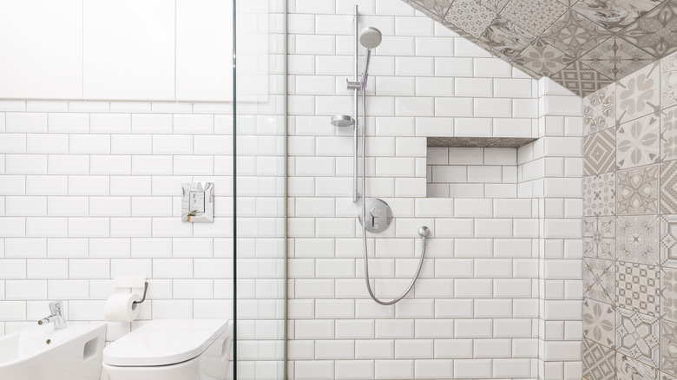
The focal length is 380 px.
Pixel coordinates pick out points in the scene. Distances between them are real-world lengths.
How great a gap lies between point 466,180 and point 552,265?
52cm

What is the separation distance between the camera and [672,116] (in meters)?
1.24

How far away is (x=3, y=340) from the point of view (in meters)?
1.60

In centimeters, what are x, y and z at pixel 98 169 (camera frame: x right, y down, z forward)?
(-116, -10, 185)

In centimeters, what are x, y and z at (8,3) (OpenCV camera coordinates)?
(-158, -90, 185)

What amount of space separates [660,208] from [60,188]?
2.47m

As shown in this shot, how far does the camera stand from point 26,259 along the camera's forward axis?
72.4 inches

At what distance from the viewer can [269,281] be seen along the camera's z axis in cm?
120

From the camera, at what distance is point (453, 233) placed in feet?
5.65

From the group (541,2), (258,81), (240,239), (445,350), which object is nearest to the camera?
(240,239)

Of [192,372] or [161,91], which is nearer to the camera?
[192,372]

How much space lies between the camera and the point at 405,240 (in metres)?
1.72

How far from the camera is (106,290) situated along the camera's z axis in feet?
6.06

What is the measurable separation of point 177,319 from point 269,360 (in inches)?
35.0

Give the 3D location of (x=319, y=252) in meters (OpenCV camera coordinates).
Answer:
(-0.08, 0.28, 1.72)

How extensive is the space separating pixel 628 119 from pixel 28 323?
274 centimetres

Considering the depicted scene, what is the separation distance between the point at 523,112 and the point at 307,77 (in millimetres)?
993

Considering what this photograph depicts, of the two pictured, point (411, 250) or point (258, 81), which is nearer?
point (258, 81)

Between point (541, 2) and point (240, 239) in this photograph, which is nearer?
point (240, 239)

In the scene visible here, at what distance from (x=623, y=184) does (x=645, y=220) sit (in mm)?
161

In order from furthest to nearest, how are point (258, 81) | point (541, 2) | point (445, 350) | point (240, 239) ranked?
point (445, 350) > point (541, 2) > point (258, 81) > point (240, 239)

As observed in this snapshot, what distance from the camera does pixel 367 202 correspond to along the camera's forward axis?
1.71 meters

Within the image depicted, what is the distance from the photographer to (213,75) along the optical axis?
1.87 metres
